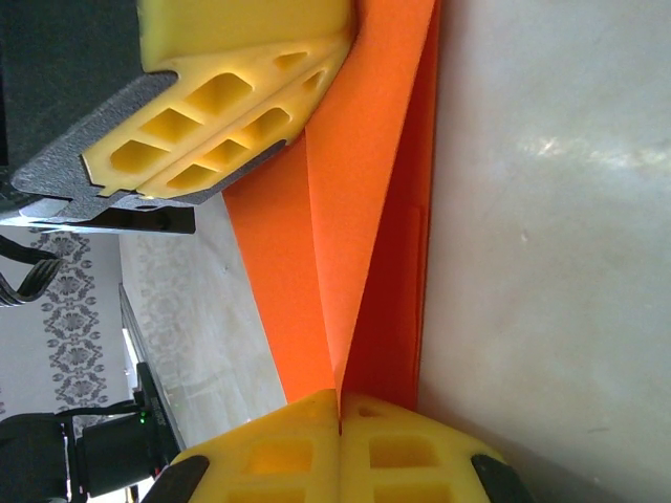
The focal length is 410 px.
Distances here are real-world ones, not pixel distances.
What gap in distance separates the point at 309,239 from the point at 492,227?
5.5 centimetres

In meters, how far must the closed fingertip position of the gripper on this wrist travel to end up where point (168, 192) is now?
0.066

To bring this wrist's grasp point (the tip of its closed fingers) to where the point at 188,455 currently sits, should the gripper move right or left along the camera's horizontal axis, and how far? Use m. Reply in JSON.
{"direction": "left", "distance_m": 0.024}

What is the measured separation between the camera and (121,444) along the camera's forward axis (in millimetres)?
365

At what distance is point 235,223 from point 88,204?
52mm

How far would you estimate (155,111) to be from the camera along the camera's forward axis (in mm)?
72

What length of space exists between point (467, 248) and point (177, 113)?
6.0cm

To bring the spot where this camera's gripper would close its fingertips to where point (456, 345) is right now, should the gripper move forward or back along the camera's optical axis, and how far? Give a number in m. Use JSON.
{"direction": "back", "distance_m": 0.019}

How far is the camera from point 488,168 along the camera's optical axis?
6.5 centimetres

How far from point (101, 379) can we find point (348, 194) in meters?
0.729

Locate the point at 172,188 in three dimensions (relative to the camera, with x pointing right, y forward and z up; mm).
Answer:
(-40, 100, 16)

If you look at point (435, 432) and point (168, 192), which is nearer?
point (435, 432)

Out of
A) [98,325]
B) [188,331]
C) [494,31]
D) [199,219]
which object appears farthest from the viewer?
[98,325]

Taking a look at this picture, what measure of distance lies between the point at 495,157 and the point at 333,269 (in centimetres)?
4.2

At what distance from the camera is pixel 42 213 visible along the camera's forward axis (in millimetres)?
84

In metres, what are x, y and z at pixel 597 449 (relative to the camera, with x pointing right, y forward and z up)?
(0.036, 0.055, -0.026)

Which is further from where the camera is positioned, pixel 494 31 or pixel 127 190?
pixel 127 190

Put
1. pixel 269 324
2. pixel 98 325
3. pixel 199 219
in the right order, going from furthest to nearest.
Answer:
pixel 98 325 → pixel 199 219 → pixel 269 324

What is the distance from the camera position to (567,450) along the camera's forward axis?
5.9 centimetres

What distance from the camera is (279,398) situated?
0.484 feet

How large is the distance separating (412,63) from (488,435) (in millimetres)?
65

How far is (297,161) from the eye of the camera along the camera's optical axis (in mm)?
109

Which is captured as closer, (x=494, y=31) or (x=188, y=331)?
(x=494, y=31)

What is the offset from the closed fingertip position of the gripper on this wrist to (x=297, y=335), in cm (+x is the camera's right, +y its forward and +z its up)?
(-1.2, 2.5, 1.2)

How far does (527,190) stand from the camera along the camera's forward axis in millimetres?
60

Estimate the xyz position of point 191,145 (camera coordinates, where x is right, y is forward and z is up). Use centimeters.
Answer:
(-3.0, 8.6, 2.3)

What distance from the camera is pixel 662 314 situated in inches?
1.87
